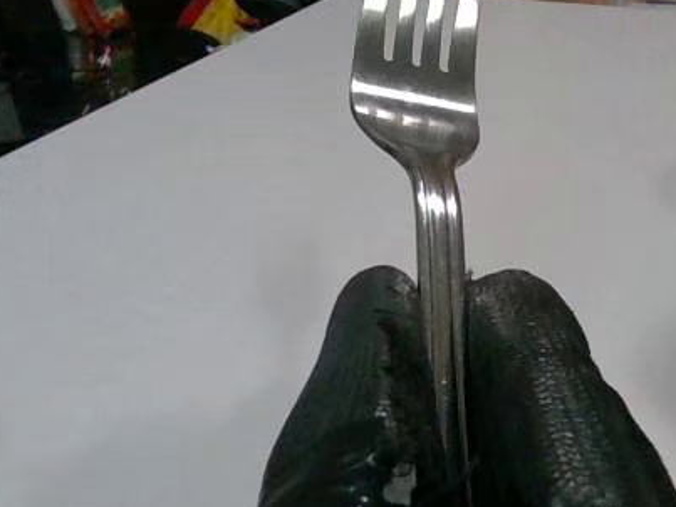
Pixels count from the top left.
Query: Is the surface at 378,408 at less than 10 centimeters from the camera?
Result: Yes.
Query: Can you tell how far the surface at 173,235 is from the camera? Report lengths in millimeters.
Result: 332 millimeters.
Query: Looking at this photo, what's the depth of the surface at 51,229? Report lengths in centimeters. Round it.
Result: 34 centimeters.
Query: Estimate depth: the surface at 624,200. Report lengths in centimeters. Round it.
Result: 33 centimeters.
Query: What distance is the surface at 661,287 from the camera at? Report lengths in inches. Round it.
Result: 11 inches.
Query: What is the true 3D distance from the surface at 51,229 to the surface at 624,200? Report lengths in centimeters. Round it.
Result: 28 centimeters.
